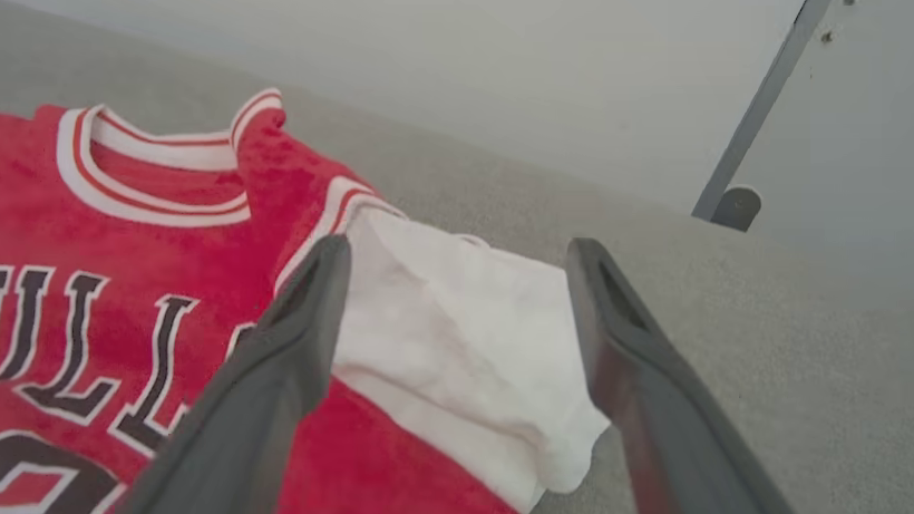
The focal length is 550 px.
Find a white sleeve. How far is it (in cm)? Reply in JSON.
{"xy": [456, 350], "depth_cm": 18.6}
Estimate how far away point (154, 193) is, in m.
0.27
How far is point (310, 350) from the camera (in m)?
0.08
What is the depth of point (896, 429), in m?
0.24
